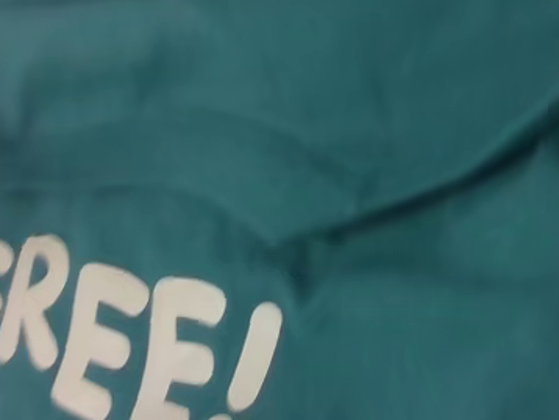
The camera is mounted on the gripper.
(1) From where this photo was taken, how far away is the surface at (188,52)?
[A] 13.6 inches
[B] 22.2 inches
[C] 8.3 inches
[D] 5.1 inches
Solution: A
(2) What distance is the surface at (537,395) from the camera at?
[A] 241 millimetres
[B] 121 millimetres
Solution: A
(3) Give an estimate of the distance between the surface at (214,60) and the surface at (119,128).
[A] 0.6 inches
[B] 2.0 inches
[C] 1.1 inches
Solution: B
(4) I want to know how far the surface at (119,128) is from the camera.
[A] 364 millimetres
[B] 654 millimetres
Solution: A
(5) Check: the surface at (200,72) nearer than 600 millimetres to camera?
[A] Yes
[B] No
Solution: A
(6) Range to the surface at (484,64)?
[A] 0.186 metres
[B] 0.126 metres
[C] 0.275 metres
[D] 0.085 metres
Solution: C
